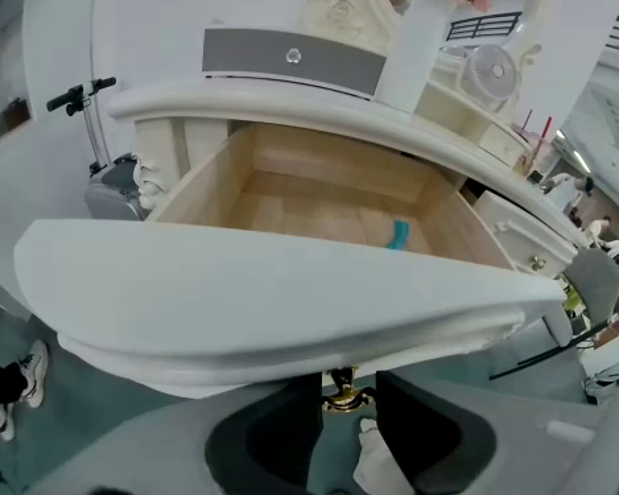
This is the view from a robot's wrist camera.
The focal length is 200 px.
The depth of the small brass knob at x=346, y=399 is 8.2 centimeters.
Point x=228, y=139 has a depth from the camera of 21.5 centimeters.
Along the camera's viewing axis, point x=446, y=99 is 36.3 centimeters out.
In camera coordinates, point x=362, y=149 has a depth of 28.0 centimeters.
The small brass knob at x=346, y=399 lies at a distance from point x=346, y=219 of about 22.3 centimeters.
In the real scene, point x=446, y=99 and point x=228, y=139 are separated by 49.8 centimeters, point to point.
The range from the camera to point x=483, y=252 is 17.6 centimeters.
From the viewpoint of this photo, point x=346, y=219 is 27.0 centimeters away.
